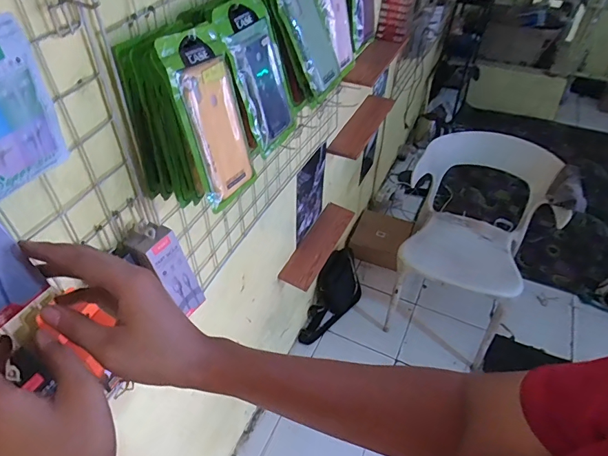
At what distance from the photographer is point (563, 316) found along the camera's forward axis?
1.891 metres

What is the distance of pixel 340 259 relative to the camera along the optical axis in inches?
70.13

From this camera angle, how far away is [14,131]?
35.9 centimetres

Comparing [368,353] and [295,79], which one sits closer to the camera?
[295,79]

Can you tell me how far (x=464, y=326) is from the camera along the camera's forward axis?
1872 millimetres

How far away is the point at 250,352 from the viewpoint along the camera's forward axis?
1.157ft

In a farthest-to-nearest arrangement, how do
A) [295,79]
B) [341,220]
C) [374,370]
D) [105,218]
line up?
[341,220] → [295,79] → [105,218] → [374,370]

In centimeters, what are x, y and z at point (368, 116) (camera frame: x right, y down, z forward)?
(23.6, -41.6, 160.1)

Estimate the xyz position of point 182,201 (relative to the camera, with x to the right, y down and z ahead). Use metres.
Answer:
(-0.168, -0.037, 0.568)

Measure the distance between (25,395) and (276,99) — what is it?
1.623 feet

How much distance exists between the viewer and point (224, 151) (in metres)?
0.527

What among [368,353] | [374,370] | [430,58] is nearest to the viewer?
[374,370]

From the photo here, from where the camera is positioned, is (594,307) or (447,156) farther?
(594,307)

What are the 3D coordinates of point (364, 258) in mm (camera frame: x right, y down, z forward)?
(277, 142, 1982)

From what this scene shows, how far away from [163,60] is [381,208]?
6.259ft

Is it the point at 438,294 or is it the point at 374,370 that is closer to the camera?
the point at 374,370

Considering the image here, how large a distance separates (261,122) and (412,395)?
410mm

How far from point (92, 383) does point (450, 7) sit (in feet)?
7.495

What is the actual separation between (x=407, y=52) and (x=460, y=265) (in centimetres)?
90.4

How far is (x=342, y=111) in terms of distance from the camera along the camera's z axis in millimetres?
1253

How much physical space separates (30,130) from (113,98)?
12.3 cm

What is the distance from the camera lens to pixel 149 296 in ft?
0.999

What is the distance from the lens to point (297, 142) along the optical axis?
1.047 metres
